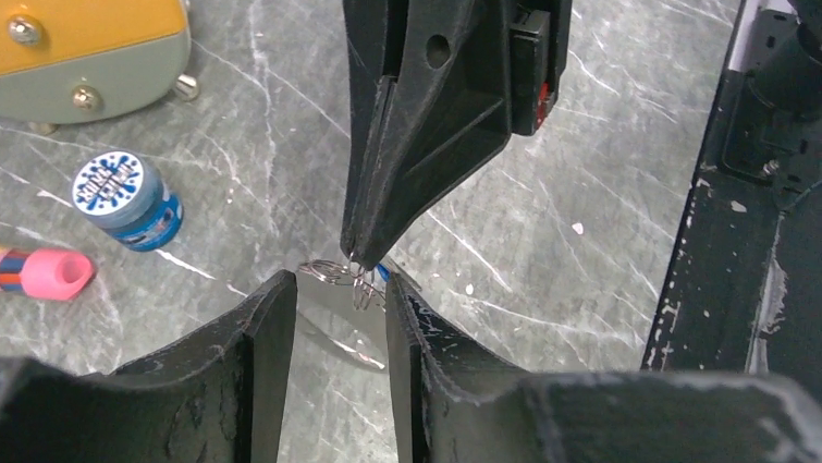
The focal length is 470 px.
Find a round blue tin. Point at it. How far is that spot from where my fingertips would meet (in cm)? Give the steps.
Where the fingertips would meet: pixel (339, 279), depth ~ 14.9 cm
Round blue tin: pixel (124, 198), depth ~ 36.0 cm
Ahead = object depth - fingertip depth = 36.0 - 14.9 = 21.1 cm
Right of the fingertips ~ -17.5 cm
Down from the fingertips ~ -3.7 cm
Distance = sqrt(ahead**2 + right**2 + down**2) = sqrt(21.1**2 + (-17.5)**2 + (-3.7)**2) = 27.7 cm
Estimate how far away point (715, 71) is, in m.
0.441
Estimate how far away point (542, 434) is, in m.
0.035
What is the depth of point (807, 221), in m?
0.369
